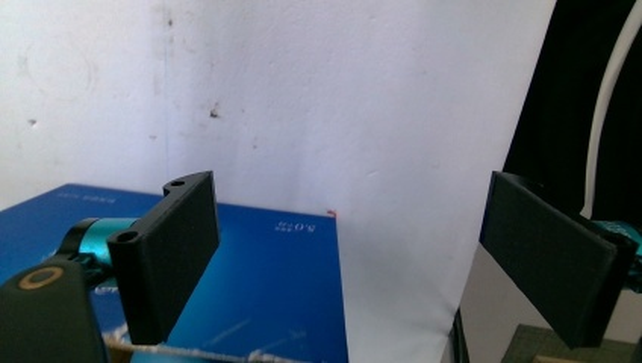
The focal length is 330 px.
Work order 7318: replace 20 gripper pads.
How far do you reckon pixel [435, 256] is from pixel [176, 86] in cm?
27.9 centimeters

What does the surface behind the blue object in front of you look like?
It is a plain white surface with a few dark marks and scuffs.

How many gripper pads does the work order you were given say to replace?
20 gripper pads

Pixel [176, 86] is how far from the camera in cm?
26.5 centimeters

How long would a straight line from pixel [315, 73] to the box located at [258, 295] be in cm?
17.3 centimeters

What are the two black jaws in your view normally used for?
Gripping and holding objects.

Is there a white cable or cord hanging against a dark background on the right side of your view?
Yes, there is.

